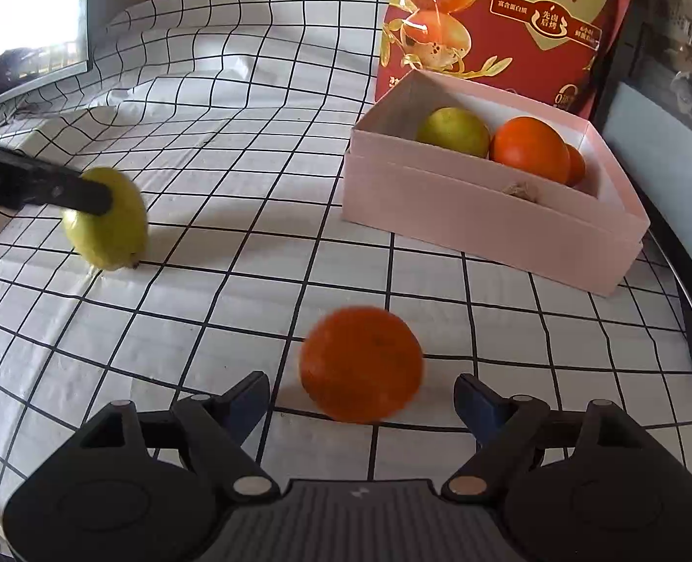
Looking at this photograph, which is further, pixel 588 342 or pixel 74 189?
pixel 588 342

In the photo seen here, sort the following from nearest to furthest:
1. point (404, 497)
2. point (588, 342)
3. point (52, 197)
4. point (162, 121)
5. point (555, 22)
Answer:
point (404, 497) → point (52, 197) → point (588, 342) → point (555, 22) → point (162, 121)

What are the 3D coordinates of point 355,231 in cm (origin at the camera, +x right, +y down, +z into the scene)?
(0.6, -3.3, 24.3)

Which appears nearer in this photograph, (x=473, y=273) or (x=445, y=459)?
(x=445, y=459)

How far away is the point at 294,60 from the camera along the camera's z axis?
391 mm

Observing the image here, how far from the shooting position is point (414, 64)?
1.146ft

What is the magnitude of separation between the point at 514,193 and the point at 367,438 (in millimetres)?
154

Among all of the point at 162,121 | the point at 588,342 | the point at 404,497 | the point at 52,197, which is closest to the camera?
the point at 404,497

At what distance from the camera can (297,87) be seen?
0.402 m

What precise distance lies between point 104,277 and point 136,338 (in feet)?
0.214

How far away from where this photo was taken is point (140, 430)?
0.069 metres

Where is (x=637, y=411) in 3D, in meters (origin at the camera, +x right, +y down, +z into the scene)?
(0.169, 0.074, 0.152)

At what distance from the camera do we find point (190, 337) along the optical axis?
180mm

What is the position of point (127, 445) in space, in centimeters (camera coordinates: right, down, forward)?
(-4.8, 3.5, 6.3)

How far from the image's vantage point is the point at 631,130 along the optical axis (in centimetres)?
27.1

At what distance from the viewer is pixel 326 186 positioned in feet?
0.920

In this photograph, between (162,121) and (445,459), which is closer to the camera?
(445,459)

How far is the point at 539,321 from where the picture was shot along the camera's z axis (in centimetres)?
19.6

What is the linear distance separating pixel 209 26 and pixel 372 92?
25.6 centimetres

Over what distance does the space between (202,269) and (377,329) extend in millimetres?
135

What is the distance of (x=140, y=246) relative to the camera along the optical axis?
0.202 metres

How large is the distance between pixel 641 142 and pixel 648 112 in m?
0.034

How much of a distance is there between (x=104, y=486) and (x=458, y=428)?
14.5cm
